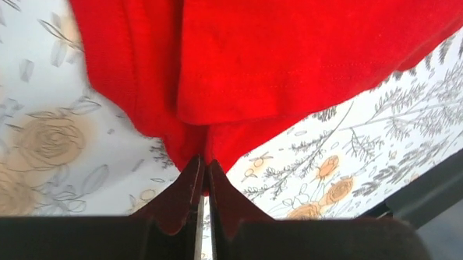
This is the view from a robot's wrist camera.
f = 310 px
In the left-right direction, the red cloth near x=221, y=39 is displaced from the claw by 0.7cm right.
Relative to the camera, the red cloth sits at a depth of 13.4cm.
